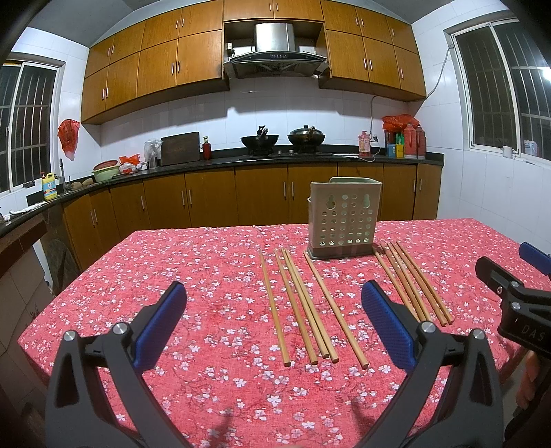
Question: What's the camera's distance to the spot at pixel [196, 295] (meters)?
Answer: Approximately 0.29 m.

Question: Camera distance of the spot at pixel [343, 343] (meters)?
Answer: Approximately 0.20 m.

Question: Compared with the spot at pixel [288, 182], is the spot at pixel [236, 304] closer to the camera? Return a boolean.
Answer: True

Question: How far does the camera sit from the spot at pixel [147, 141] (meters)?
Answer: Approximately 1.71 m.

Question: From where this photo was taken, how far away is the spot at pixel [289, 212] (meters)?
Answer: Approximately 1.57 m.

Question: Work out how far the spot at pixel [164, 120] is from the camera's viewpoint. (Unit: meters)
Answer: Approximately 1.75 m.

